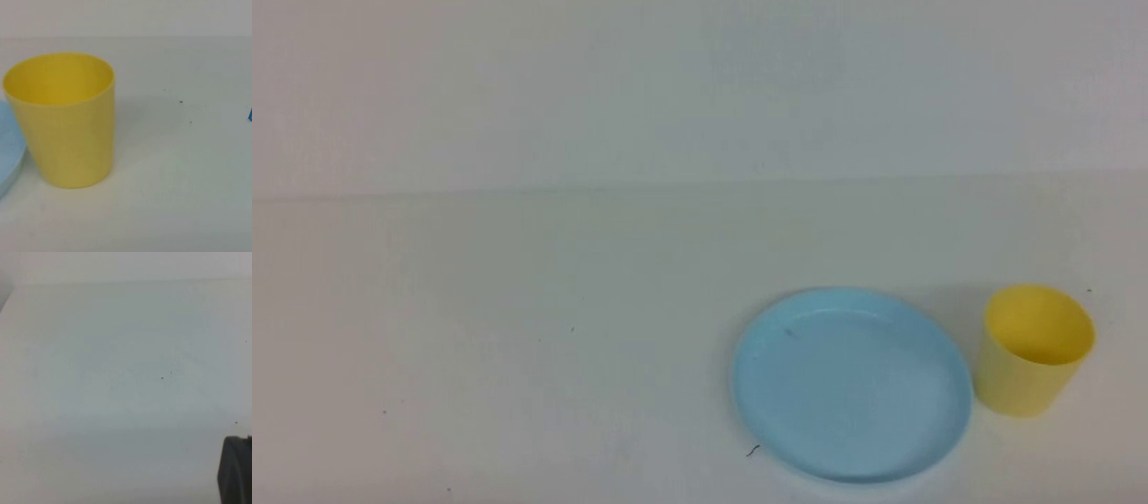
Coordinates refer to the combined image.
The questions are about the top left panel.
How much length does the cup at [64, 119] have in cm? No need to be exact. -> approximately 10 centimeters
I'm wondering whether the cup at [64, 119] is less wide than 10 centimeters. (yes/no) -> yes
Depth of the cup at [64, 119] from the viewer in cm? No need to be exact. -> approximately 29 centimeters
